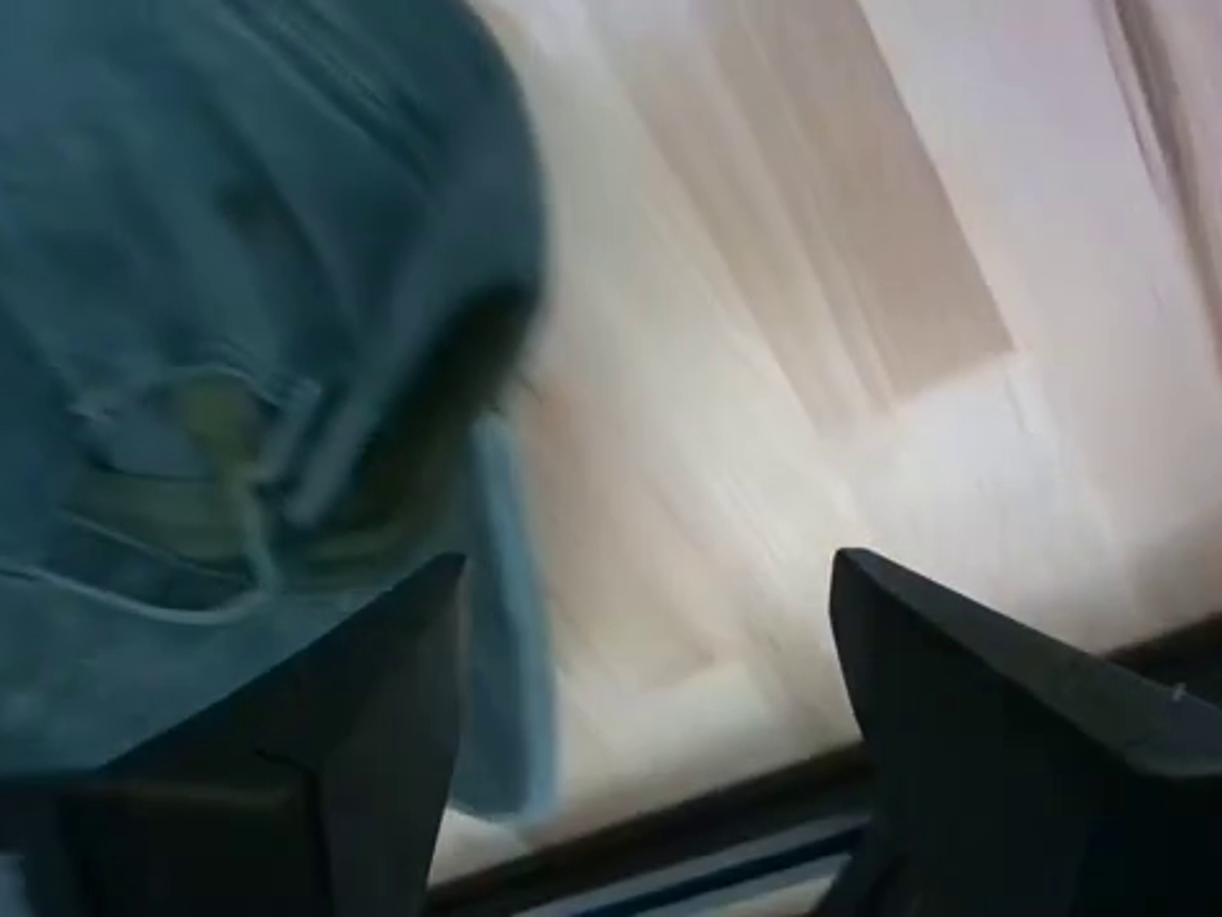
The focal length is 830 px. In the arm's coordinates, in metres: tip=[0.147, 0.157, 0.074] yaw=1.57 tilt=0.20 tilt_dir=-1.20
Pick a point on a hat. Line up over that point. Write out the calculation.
Hat: pixel (115, 334)
Going straight down, the gripper lands at: (709, 388)
Offset right in the picture ~ -0.129 m
Offset up in the picture ~ 0.011 m
Picture right, in the arm's axes = (cos(yaw), sin(yaw)) = (cos(1.57), sin(1.57)) = (0.001, 1.000)
Picture up, in the arm's axes = (-sin(yaw), cos(yaw)) = (-1.000, 0.001)
Move = offset right * picture right + offset up * picture up = -0.129 * (0.001, 1.000) + 0.011 * (-1.000, 0.001) = (-0.011, -0.129) m
Goal = tip + move = (0.147, 0.157) + (-0.011, -0.129) = (0.136, 0.028) m
Distance to move = sqrt((-0.011)**2 + (-0.129)**2) = 0.129 m
Lined up before moving (within 0.02 m)? 0.129 >= 0.02, so no
